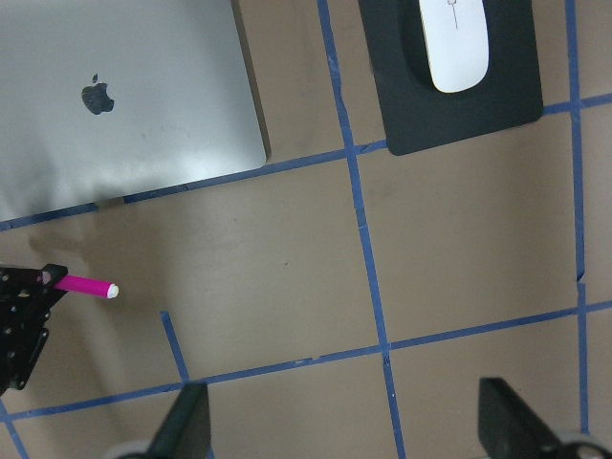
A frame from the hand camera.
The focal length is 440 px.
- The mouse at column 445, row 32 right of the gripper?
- Yep
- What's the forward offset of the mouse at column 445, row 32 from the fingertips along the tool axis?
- 27.8 cm
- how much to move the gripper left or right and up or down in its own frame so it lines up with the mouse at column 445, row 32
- Right: 11.4 cm, up: 21.5 cm
